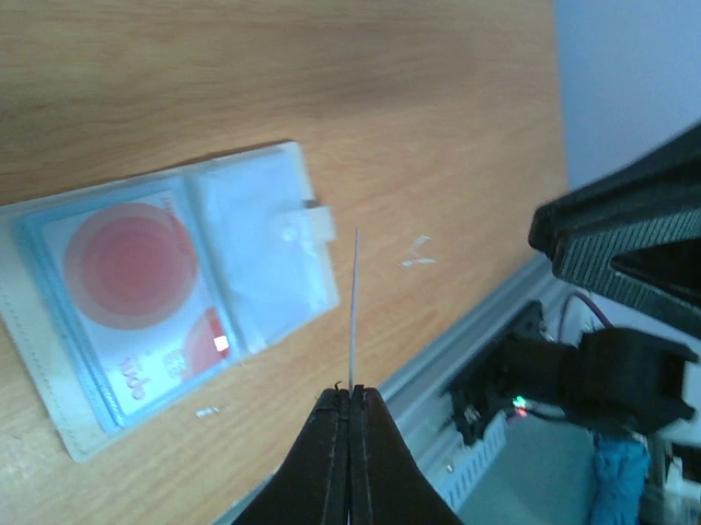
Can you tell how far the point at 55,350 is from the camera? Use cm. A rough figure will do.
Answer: ~16 cm
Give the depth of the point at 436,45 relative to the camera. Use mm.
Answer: ~351 mm
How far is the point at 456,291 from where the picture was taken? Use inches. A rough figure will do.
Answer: ~15 in
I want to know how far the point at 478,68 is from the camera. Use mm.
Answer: ~401 mm
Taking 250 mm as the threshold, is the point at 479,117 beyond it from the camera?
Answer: yep
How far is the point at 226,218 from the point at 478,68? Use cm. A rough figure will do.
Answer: ~31 cm
